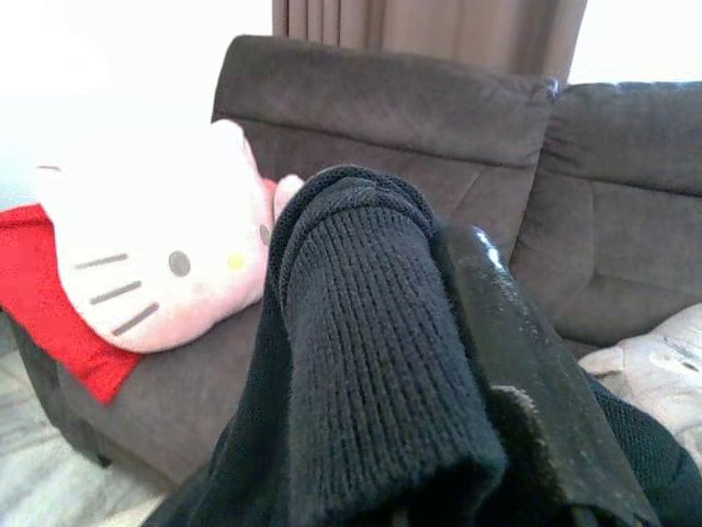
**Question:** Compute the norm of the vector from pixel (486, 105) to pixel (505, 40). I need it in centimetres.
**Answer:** approx 31.0 cm

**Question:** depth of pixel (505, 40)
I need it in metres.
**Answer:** It's roughly 1.092 m from the lens.

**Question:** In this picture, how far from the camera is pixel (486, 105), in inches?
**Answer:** Roughly 35.7 in.

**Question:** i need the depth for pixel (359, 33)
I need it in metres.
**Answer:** Its depth is about 1.291 m.

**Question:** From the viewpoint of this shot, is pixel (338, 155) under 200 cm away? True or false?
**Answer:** true

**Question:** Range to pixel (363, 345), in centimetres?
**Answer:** 5.5 cm.

